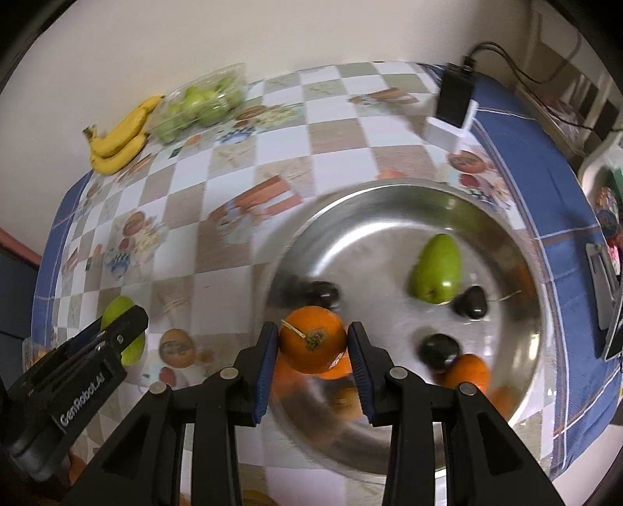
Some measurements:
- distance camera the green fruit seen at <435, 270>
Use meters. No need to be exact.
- That's 0.15 meters.
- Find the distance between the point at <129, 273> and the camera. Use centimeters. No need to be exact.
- Looks like 25 centimeters.
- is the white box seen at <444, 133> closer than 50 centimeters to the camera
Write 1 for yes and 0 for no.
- 1
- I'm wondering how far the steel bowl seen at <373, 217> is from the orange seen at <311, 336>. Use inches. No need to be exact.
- I get 5 inches.
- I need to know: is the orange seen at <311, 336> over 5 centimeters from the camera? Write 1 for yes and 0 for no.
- 1
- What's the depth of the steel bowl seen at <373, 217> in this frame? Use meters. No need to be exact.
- Looks like 0.20 meters.
